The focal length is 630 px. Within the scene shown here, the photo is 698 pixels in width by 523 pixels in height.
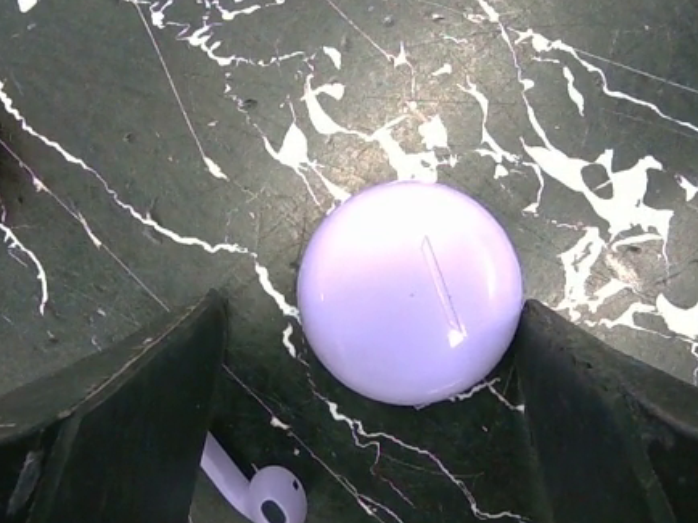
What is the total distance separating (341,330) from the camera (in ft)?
0.433

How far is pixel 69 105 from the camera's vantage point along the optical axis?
0.501 feet

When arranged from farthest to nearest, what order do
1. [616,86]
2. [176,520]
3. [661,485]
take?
[616,86] → [176,520] → [661,485]

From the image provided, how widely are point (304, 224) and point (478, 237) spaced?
0.043 metres

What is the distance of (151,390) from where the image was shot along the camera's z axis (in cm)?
10.8

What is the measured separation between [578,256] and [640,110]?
0.039 metres

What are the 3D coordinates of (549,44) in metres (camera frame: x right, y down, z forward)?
(0.049, -0.053, 0.149)

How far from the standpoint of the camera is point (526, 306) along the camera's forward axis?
14.3cm

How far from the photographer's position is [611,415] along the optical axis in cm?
8.9

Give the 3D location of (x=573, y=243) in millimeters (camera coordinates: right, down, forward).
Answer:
(54, -4, 151)

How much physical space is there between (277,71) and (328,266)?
5.2 cm

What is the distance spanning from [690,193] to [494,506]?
90mm

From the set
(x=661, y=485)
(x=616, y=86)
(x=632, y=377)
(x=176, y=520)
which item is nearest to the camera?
(x=661, y=485)

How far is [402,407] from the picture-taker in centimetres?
15.3

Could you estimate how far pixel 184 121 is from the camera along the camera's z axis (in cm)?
15.2

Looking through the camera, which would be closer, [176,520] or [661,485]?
[661,485]

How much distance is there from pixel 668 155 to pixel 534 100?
35mm

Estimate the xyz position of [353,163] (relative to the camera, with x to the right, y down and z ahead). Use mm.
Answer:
(1, -24, 151)

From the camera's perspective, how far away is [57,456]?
78mm

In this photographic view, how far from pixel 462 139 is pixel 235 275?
0.209ft

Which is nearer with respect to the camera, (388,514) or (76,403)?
(76,403)

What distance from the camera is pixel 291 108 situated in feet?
0.496

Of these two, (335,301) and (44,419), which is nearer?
(44,419)
